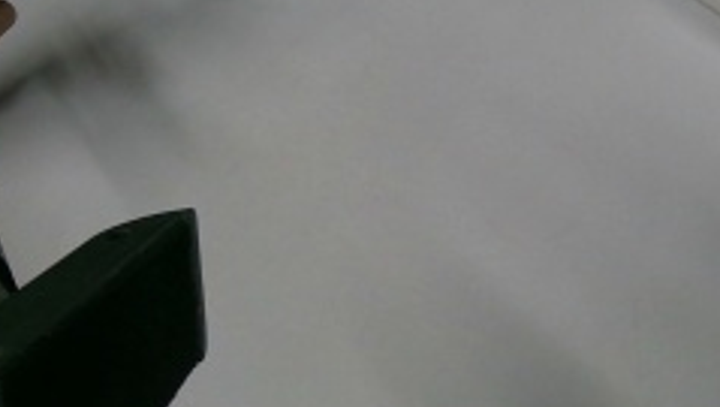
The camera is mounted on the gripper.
The surface at 384,357 is at a depth of 20.4 cm.
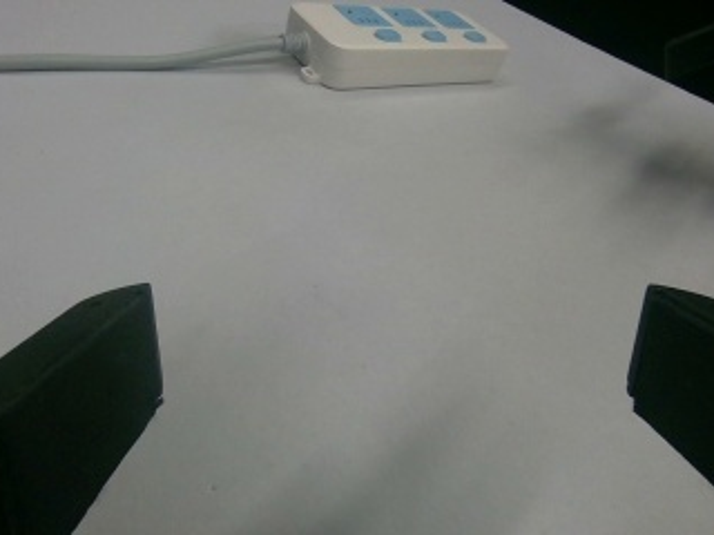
The surface at 280,322 is at a depth of 17.8 cm.
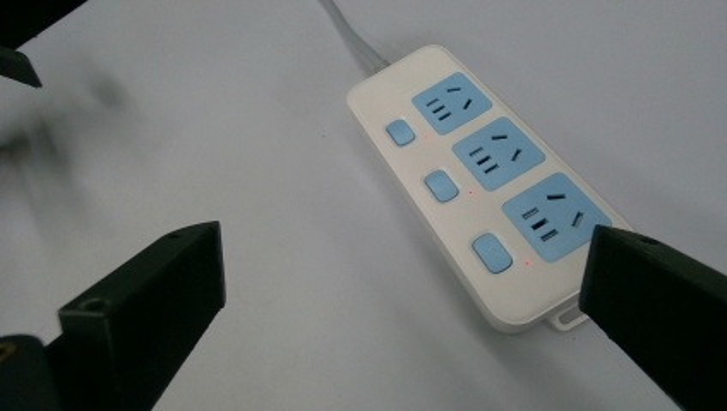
The surface at 522,321 is at a depth of 15.1 cm.
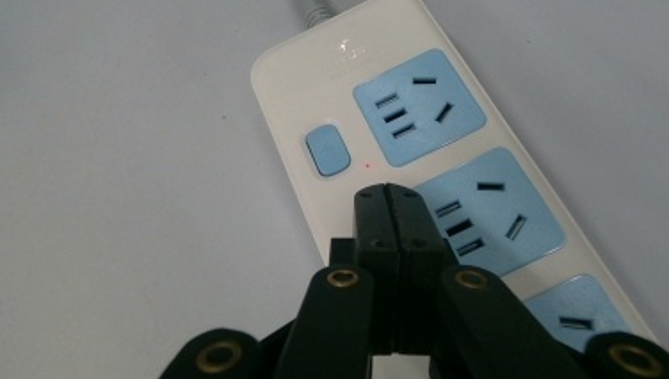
The surface at 79,15 is at a depth of 21.6 cm.
